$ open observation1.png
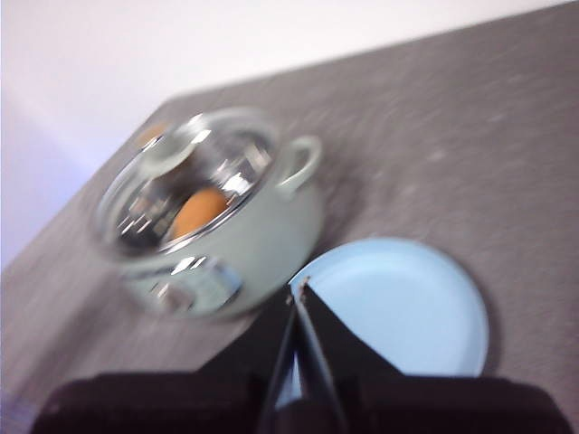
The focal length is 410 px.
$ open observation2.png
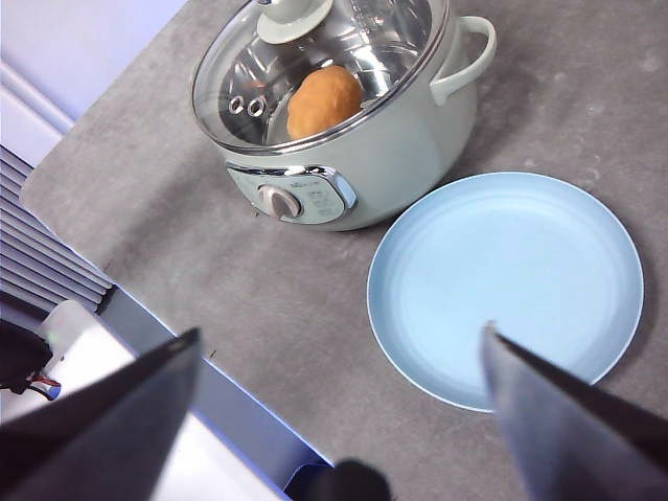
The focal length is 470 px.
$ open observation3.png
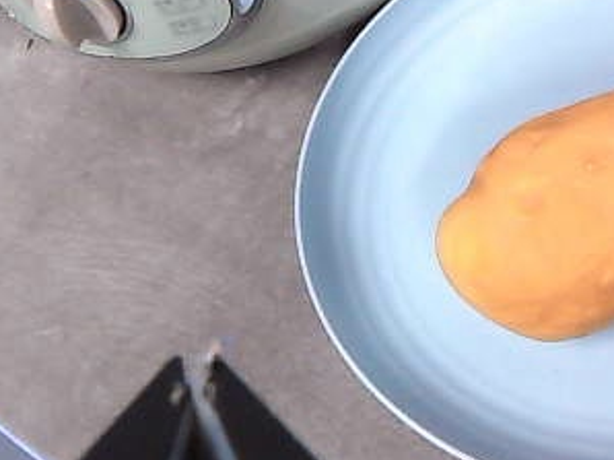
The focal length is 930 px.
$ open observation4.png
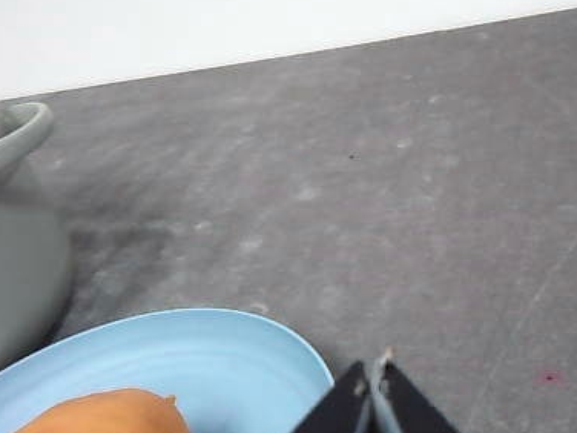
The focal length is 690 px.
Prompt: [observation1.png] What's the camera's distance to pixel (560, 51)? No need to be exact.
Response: 21 inches

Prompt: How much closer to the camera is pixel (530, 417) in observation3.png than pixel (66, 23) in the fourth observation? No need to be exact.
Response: 21 inches

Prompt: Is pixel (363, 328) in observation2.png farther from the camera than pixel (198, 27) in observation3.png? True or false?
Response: true

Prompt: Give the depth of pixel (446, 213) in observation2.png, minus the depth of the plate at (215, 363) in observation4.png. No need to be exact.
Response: 3 inches

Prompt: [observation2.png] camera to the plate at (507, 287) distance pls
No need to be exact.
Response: 15 inches

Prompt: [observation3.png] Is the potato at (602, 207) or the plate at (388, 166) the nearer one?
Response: the potato

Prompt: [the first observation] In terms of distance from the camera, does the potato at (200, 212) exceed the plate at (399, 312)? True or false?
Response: true

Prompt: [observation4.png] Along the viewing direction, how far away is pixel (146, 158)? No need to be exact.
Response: 24 inches

